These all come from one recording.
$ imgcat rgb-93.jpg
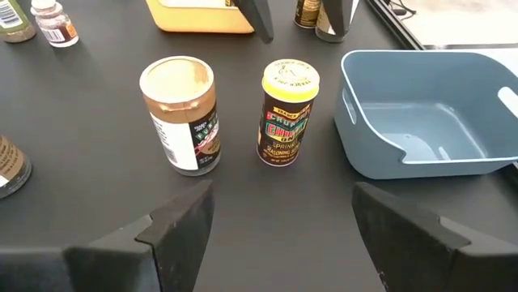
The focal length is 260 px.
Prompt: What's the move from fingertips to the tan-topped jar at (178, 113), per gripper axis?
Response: Left: 7.3 cm, up: 0.9 cm and forward: 10.2 cm

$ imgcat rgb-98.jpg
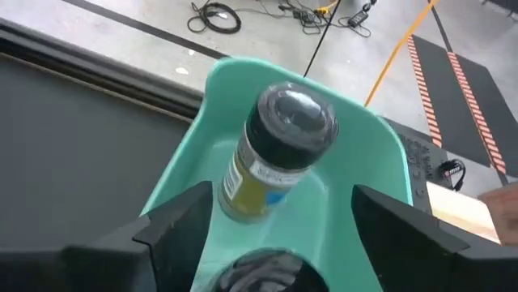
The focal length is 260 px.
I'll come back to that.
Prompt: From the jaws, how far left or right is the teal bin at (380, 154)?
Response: Right: 7.6 cm

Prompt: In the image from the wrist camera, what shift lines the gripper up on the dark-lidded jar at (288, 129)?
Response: Right: 0.2 cm and up: 2.0 cm

